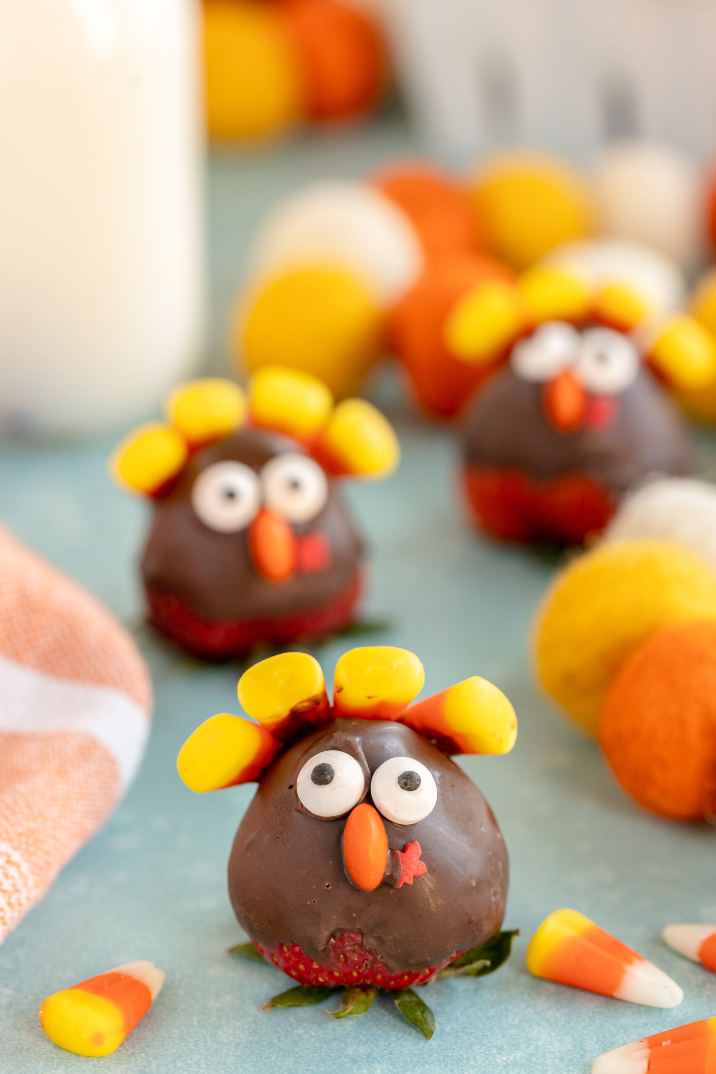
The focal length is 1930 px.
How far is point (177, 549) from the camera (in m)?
0.32
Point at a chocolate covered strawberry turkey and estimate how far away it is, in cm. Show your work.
Location: (362, 827)
Edge pixels: (310, 656), (426, 1033)
Size in pixels = sqrt((426 - 310)**2 + (1033 - 656)**2) = 394 px
Real size ~ 5.2 cm
Distance from the camera = focal length * real size / size in pixels = 1930 * 5.2 / 394 = 25.5 cm
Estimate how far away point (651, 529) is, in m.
0.33
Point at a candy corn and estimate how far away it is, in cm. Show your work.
Location: (596, 961)
Edge pixels: (534, 936), (682, 998)
Size in pixels = sqrt((682 - 534)**2 + (998 - 936)**2) = 160 px
Real size ~ 2.2 cm
Distance from the camera = focal length * real size / size in pixels = 1930 * 2.2 / 160 = 26.5 cm
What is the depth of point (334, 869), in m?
0.25
